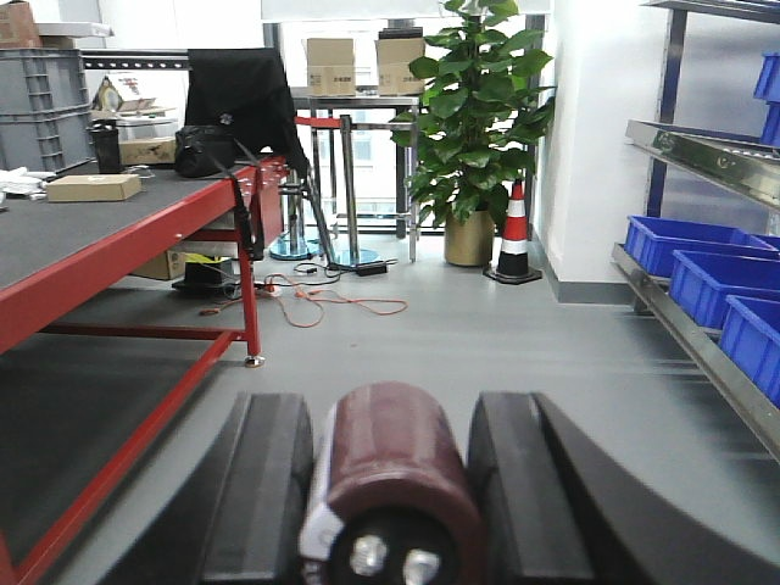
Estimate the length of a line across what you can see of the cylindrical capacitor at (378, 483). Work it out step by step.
Physical span ≈ 2.3 cm
Edges: (312, 483), (468, 483)
Span in the image = 468 - 312 = 156 px
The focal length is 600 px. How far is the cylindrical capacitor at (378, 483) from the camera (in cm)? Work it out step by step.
Depth = focal length · physical span / span in the image = 600 · 2.3 / 156 = 8.8 cm
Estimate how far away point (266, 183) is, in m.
2.36
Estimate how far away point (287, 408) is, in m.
0.10
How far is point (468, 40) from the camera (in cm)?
301.0
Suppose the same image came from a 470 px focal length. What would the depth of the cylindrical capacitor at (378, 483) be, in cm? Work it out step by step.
Depth = focal length · physical span / span in the image = 470 · 2.3 / 156 = 6.9 cm
